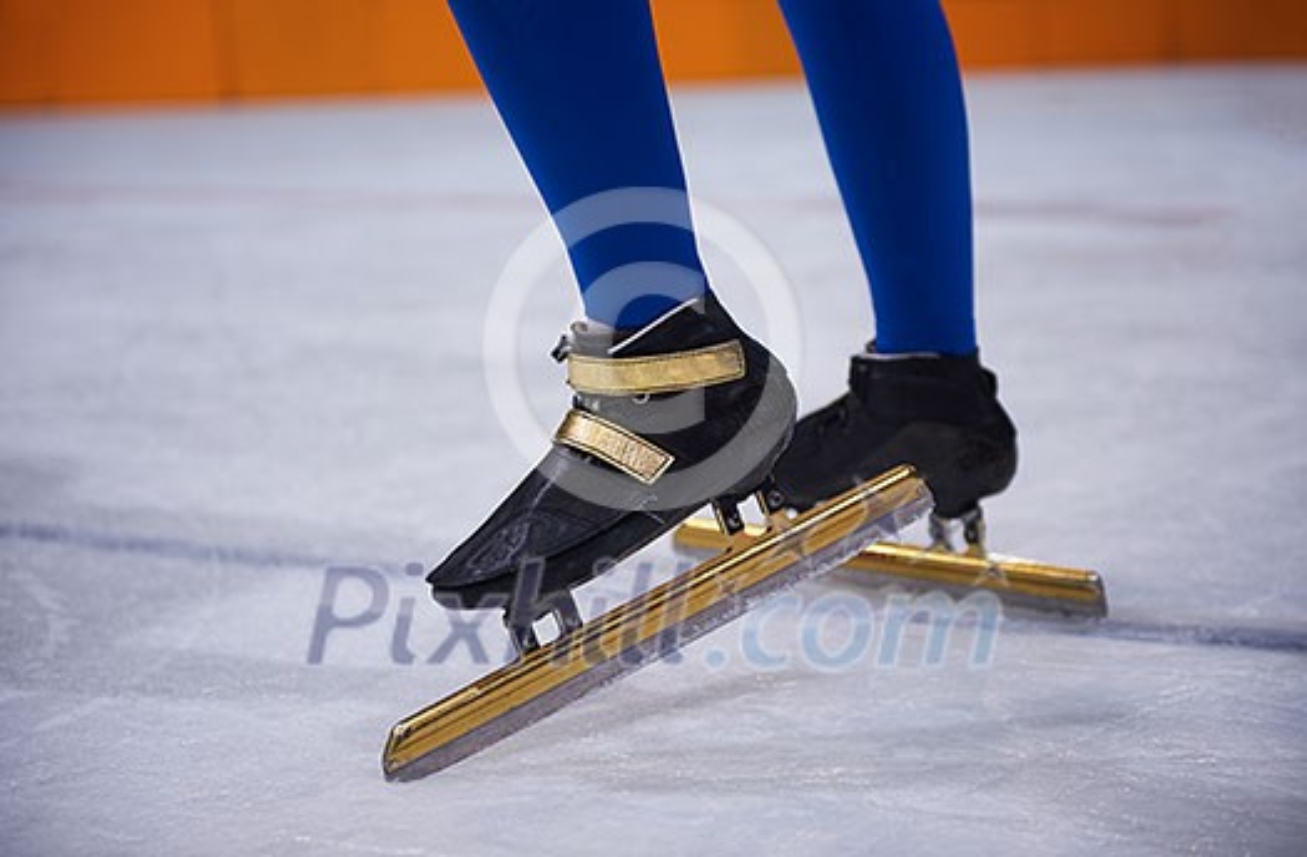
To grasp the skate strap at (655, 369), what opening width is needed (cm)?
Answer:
2.5 cm
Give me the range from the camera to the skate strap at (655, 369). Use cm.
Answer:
183.9 cm
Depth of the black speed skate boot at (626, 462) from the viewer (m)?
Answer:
1.834 m
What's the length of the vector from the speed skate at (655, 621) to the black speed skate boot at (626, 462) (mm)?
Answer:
108 mm
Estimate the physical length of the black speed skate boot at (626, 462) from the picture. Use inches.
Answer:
10.7 in
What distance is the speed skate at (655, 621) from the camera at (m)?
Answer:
1.842 m
